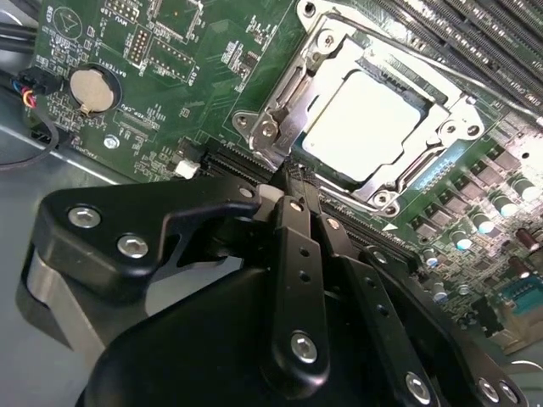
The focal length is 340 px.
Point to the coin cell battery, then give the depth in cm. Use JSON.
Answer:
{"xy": [92, 90], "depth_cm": 15.2}

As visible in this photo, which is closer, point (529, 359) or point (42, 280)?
point (42, 280)

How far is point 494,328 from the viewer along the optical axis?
20.3 cm

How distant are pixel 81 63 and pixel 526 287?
0.274 metres

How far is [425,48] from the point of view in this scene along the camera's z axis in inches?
5.42

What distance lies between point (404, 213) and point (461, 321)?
10.7 centimetres

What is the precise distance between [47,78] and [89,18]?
0.034 m

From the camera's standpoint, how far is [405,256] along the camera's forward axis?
198 mm

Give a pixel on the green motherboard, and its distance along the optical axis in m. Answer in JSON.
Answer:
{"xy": [170, 50], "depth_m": 0.146}

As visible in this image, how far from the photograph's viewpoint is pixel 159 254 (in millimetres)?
72

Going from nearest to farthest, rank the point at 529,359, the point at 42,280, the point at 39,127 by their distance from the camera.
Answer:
the point at 42,280
the point at 39,127
the point at 529,359

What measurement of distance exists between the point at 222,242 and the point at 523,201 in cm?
16.5

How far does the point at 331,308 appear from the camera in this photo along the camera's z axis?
0.087 metres

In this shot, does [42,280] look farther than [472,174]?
No

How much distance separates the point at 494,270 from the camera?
206 millimetres

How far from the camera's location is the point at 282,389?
5.9cm

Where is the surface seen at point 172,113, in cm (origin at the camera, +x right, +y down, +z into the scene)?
(-4.7, -4.3, 16.2)

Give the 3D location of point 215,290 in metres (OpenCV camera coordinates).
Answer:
(-0.012, 0.020, 0.075)

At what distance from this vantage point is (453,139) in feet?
0.509
